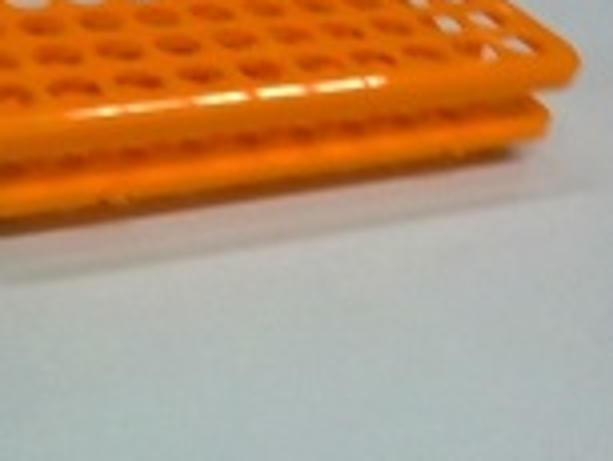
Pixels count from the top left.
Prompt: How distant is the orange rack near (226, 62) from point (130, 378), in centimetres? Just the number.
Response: 11.8

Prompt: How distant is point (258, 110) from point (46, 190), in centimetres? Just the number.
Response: 7.6

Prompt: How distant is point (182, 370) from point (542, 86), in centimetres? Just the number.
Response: 18.4

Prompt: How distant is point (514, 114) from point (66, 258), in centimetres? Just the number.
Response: 18.8

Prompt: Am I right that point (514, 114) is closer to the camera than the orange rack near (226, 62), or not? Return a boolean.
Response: false

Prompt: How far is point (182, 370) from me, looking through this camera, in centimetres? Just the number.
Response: 25.5

